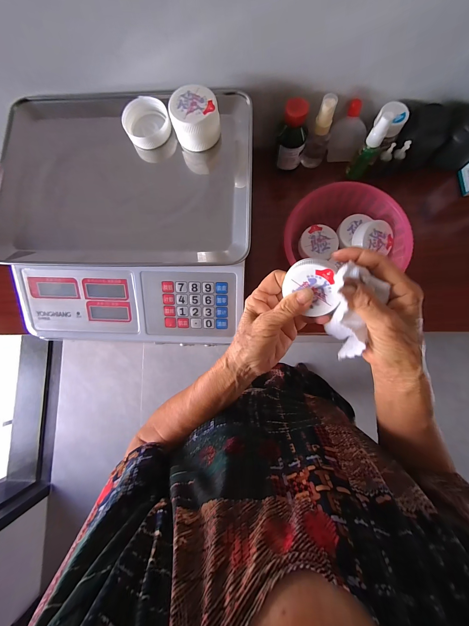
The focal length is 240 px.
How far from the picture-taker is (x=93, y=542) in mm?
188

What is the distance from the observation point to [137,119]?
1.049ft

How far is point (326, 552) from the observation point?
160 mm

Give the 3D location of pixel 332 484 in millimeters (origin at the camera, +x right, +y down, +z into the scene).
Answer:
(83, 145, 204)

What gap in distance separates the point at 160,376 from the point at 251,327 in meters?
1.182

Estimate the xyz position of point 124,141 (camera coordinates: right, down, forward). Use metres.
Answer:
(-0.152, -0.235, 0.332)

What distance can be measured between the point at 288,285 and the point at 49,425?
5.172 feet

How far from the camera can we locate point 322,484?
20.3cm

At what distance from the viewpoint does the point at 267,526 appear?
6.95 inches

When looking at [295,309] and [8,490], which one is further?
[8,490]

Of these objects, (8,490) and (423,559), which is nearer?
(423,559)

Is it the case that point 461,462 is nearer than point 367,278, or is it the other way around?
point 367,278

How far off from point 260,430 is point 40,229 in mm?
373

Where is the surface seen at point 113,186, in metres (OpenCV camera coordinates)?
(-0.162, -0.170, 0.324)

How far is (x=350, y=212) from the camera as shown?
384 mm

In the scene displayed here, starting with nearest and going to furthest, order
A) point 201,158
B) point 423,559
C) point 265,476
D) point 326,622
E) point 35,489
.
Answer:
1. point 326,622
2. point 423,559
3. point 265,476
4. point 201,158
5. point 35,489

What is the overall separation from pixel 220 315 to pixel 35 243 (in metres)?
0.259

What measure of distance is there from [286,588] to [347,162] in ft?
1.675

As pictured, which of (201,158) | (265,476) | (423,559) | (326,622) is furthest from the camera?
(201,158)

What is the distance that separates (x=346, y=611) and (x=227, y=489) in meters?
0.099

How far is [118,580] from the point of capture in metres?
0.160

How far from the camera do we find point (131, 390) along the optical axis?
1339mm

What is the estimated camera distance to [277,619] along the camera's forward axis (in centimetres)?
13.8
